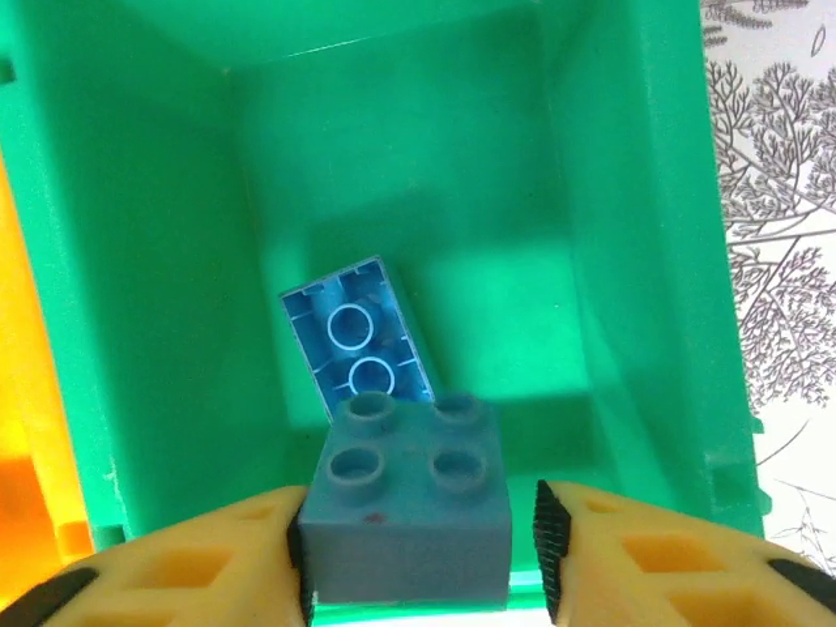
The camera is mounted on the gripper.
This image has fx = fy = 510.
At what distance from the camera does the small blue brick at [405, 519] appear?
[A] 8 centimetres
[B] 32 centimetres
[C] 16 centimetres
A
What left-right shift would put the TCP in line with the green plastic bin at [210, 153]?
[A] left 6 centimetres
[B] right 6 centimetres
A
Gripper needs to go left or right to reach the orange bin at [39, 551]?
[A] right
[B] left
B
Measure how far the green plastic bin at [210, 153] sits above or below the gripper's centerline in the wrist view.
[A] down 5 centimetres
[B] up 5 centimetres
B
Measured only along the gripper's pointing direction, how far away from the fingertips is the green plastic bin at [210, 153]?
[A] 8 centimetres
[B] 5 centimetres
[C] 15 centimetres
A
Tell me the along-axis distance from the gripper's tips to the orange bin at [39, 551].
[A] 7 centimetres
[B] 48 centimetres
[C] 13 centimetres
[D] 25 centimetres
A
Looking at the wrist feed, should the fingers be moved up or down to point at the orange bin at [39, 551]?
[A] up
[B] down
B
